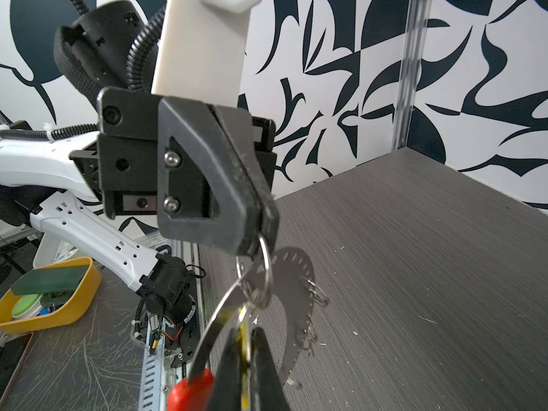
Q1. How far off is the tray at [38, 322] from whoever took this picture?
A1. 468 mm.

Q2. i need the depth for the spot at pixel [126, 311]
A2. About 501 mm from the camera.

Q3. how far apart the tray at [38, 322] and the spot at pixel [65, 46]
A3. Approximately 634 mm.

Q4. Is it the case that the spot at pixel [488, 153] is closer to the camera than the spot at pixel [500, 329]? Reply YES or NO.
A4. NO

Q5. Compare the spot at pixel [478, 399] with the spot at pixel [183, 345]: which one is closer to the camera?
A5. The spot at pixel [478, 399] is nearer.

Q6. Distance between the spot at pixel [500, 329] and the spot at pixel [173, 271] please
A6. roughly 525 mm

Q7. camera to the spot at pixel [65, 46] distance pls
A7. Roughly 142 mm from the viewpoint.

